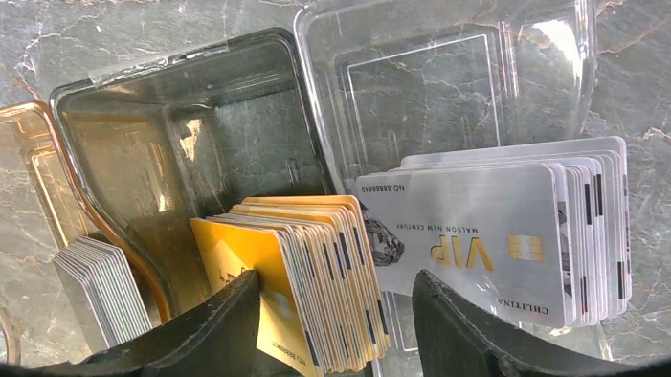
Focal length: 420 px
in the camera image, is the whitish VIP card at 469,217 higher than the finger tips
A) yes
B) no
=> A
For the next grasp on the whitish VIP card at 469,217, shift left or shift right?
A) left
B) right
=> B
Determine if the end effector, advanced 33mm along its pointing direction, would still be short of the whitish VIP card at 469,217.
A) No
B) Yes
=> A
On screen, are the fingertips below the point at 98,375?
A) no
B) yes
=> A
